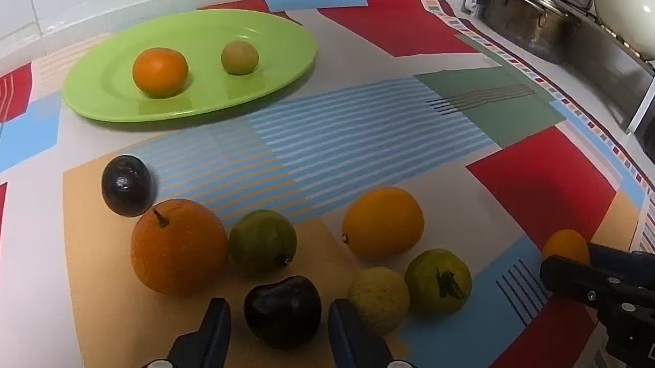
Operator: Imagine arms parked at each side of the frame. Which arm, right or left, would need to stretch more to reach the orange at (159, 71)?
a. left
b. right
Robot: b.
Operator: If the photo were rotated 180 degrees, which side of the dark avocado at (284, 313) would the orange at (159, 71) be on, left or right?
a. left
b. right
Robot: b.
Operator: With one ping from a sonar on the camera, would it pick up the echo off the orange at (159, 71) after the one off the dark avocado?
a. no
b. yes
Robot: b.
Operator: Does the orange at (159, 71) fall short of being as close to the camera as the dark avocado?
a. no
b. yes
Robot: b.
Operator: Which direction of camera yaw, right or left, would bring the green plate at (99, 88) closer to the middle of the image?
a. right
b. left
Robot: b.
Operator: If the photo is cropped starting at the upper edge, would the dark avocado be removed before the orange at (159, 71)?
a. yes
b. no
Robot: b.
